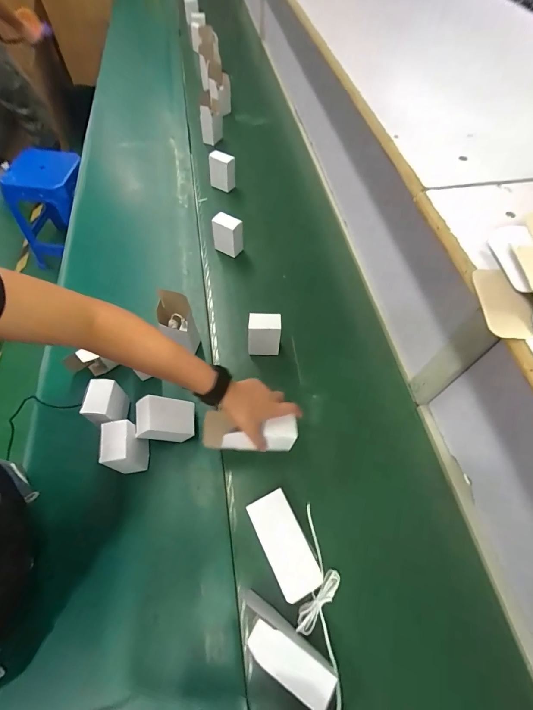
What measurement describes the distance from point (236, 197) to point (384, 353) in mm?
698

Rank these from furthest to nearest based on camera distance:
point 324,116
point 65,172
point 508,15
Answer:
1. point 65,172
2. point 324,116
3. point 508,15

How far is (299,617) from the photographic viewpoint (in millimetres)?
484

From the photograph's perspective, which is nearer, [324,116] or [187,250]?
[187,250]

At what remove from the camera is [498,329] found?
0.22 m

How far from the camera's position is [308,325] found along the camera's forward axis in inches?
45.44

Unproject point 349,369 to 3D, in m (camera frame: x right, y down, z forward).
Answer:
(0.290, 0.052, 1.156)

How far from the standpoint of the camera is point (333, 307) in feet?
3.59

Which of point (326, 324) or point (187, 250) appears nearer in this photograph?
point (187, 250)

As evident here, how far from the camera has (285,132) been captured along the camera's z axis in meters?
1.41

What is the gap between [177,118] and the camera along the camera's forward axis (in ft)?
4.25

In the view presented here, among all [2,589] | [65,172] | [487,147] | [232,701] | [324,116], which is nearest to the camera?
[232,701]

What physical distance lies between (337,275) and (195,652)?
0.93 metres

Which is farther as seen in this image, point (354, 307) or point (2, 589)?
point (354, 307)

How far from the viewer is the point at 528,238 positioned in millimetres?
247

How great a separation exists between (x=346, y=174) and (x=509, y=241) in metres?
1.20

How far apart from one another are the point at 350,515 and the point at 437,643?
0.18 metres

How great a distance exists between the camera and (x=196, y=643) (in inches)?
18.76

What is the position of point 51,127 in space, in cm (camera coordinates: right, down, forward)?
(-130.0, -137.5, 200.8)

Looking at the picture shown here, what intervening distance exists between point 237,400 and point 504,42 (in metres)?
0.88

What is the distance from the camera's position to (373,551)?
0.52 m

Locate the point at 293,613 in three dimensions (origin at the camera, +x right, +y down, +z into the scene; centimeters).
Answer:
(4.1, 38.4, 49.3)

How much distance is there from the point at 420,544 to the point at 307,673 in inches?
9.17
